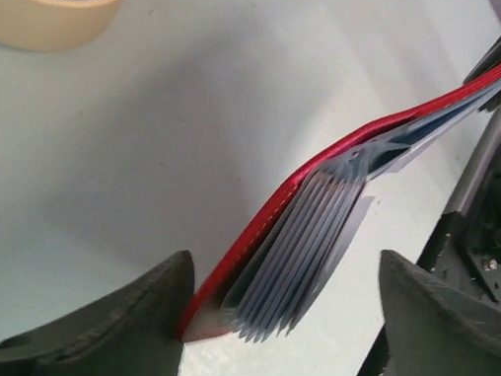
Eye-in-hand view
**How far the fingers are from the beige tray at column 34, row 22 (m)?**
0.122 m

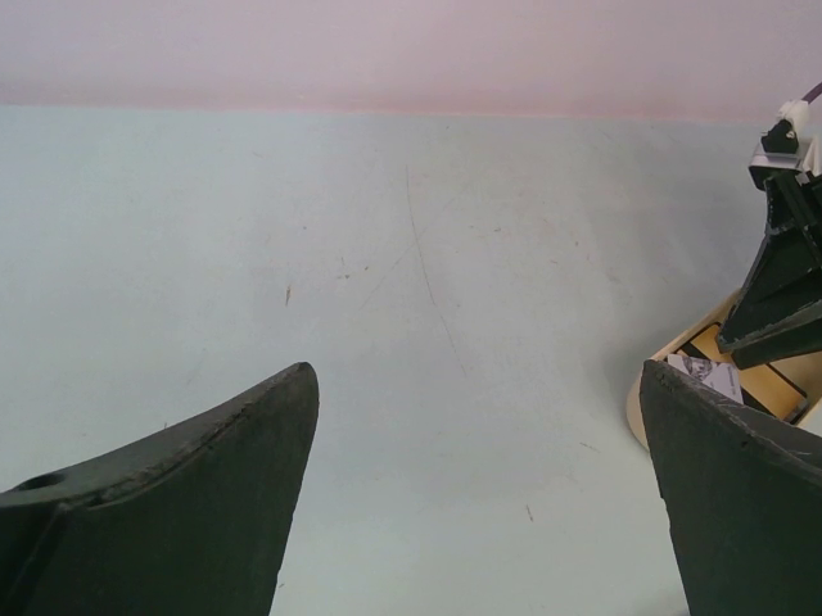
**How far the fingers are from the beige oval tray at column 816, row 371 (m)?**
0.389 m

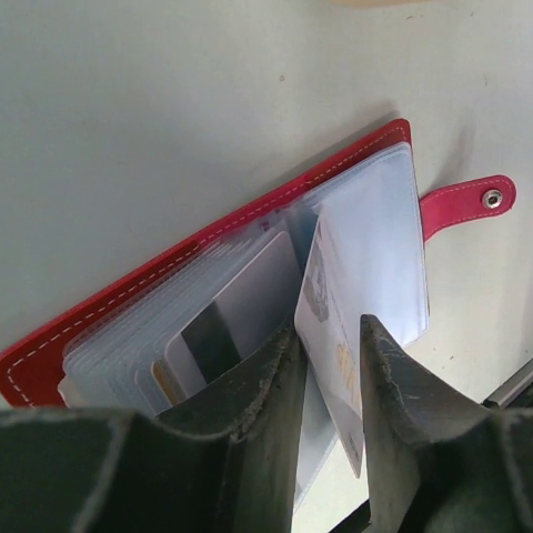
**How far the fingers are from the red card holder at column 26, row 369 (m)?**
0.081 m

